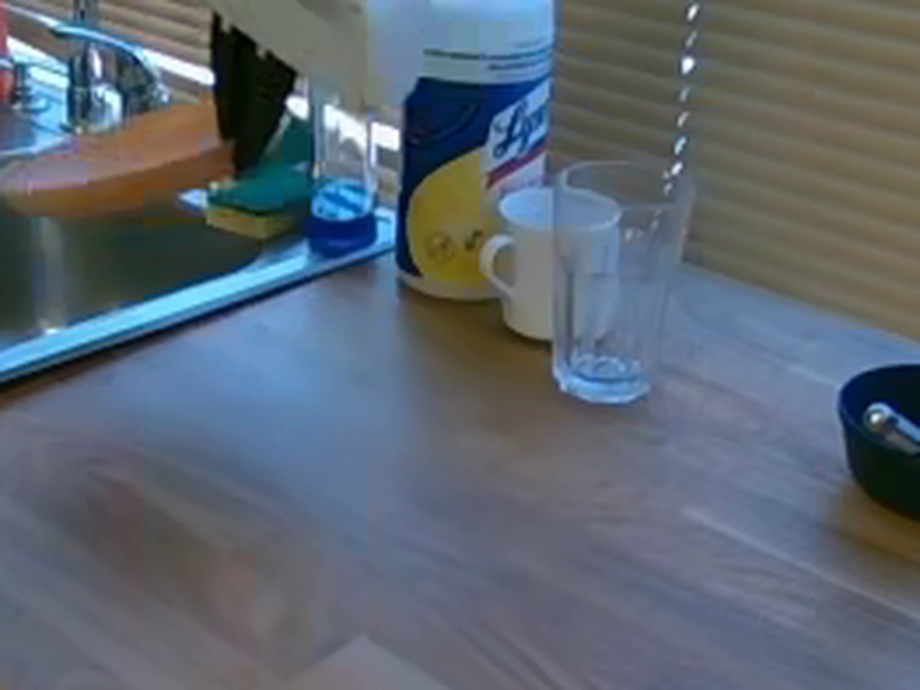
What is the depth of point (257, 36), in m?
0.72
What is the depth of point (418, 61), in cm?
67.7
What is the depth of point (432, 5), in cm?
66.2
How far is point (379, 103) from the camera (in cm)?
67.6
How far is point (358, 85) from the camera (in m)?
0.68
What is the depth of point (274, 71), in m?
0.73
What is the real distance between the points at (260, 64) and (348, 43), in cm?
7.9
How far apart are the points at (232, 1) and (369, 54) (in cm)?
10.0
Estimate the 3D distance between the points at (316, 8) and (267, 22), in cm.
3.9
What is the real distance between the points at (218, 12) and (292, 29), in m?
0.06
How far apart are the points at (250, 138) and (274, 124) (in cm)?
1.7
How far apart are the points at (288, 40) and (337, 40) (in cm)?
3.6
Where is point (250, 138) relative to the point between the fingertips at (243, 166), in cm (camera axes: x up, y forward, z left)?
0.8, -3.4, -0.7
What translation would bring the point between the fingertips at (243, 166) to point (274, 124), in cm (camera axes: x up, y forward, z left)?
1.7, -2.9, -2.0
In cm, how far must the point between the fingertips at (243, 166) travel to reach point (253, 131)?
4.1
